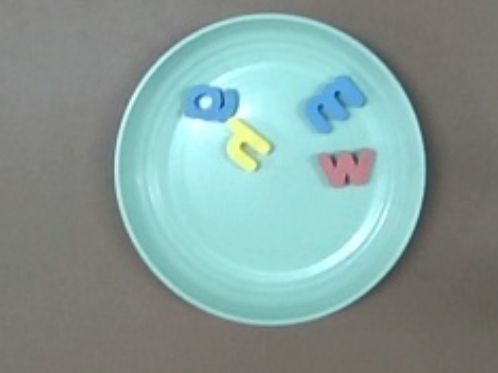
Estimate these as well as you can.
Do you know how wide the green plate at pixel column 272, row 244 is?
0.20 metres
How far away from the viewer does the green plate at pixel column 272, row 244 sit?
0.55 metres
